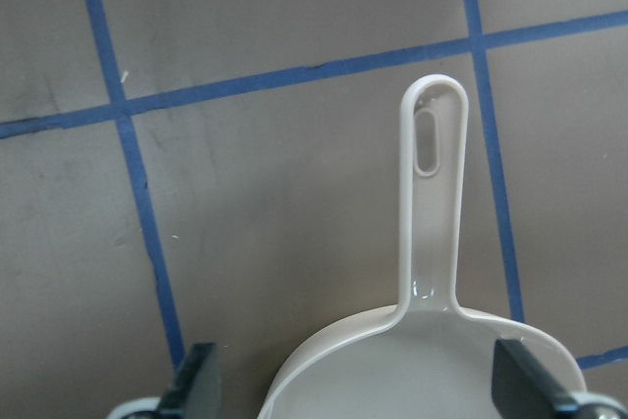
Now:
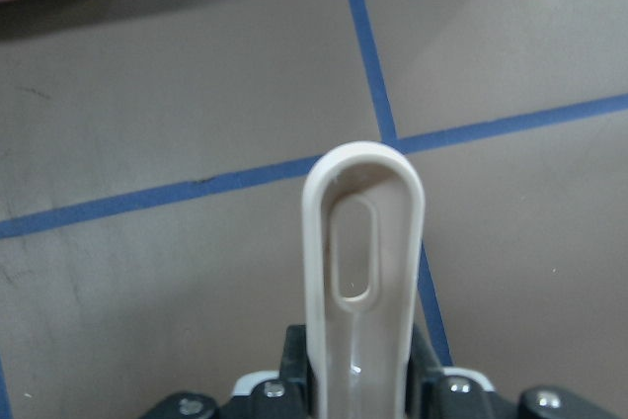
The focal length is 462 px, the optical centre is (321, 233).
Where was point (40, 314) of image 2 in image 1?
[185, 173]
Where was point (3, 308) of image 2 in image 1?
[155, 167]
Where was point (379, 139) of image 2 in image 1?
[466, 35]
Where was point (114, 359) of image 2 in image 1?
[242, 212]
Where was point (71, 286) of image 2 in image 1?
[208, 151]
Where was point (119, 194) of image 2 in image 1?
[247, 75]
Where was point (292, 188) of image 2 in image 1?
[390, 76]
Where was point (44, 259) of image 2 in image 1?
[187, 128]
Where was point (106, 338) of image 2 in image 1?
[236, 195]
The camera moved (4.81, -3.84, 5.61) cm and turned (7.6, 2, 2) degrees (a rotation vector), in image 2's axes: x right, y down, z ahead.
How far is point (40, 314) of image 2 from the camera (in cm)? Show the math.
Same point in image 1: (185, 173)
Lens distortion: small
Without the rotation = (185, 173) rotated by (-7.6, -2, -2) degrees = (167, 239)
Shift in x = 167 - 40 = 127 px
Pixels from centre = 167 - 321 = -154 px
Depth = (focal length × move right - pixels from centre × move ahead) / shift = (462 × 4.81 - (-154) × 5.61) / 127 = (2222.22 - (-863.94)) / 127 = 3086.16 / 127 = 24.3 cm
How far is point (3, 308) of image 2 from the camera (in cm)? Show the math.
Same point in image 1: (155, 167)
Lens distortion: small
Without the rotation = (155, 167) rotated by (-7.6, -2, -2) degrees = (137, 234)
Shift in x = 137 - 3 = 134 px
Pixels from centre = 137 - 321 = -184 px
Depth = (focal length × move right - pixels from centre × move ahead) / shift = (462 × 4.81 - (-184) × 5.61) / 134 = (2222.22 - (-1032.24)) / 134 = 3254.46 / 134 = 24.3 cm
